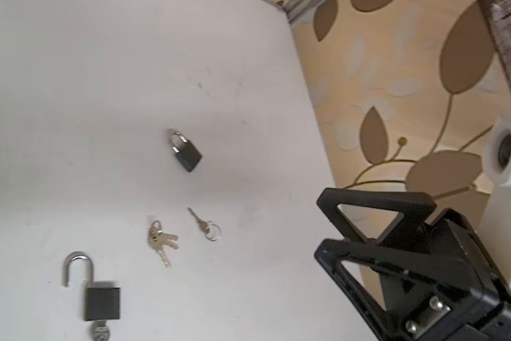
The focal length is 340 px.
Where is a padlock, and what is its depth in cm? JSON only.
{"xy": [186, 154], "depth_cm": 44.0}
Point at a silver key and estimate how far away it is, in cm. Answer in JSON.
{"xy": [159, 240], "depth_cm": 39.1}
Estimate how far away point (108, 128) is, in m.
0.385
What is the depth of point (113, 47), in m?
0.418
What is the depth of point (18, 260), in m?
0.294
